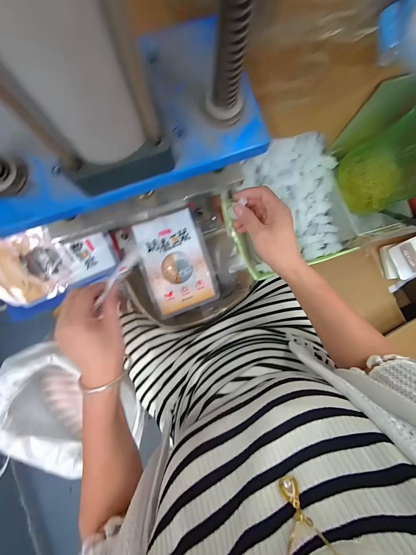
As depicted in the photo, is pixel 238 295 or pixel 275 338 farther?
pixel 238 295

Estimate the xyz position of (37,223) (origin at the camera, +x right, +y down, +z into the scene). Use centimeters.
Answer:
(-13.9, -4.4, 18.7)

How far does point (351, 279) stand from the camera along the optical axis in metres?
0.901

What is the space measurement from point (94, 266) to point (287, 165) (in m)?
0.366

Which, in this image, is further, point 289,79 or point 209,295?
point 209,295

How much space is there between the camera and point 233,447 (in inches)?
8.29

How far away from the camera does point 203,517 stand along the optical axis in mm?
178

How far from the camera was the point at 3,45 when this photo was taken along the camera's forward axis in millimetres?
86

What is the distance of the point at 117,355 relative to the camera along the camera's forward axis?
0.277 metres

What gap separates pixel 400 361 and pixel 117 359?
1.134ft

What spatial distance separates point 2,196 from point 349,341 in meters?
0.423

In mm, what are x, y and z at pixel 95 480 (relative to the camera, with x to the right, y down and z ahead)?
(-136, 245, 276)

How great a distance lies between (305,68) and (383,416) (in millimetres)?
332

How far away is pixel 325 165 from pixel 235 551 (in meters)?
0.448

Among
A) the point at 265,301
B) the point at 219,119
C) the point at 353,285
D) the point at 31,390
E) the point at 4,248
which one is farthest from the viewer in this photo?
the point at 353,285

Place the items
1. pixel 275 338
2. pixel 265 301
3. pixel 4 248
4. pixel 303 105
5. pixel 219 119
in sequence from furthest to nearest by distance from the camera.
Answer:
pixel 265 301 → pixel 275 338 → pixel 4 248 → pixel 303 105 → pixel 219 119

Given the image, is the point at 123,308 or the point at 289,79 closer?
the point at 289,79

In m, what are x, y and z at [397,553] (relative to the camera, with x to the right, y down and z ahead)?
(0.111, 0.162, 0.134)

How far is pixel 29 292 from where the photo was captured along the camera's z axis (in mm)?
369

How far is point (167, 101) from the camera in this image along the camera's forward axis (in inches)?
7.39

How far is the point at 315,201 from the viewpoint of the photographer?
389 millimetres

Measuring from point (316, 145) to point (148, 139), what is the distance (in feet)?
0.988

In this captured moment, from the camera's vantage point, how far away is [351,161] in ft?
1.199
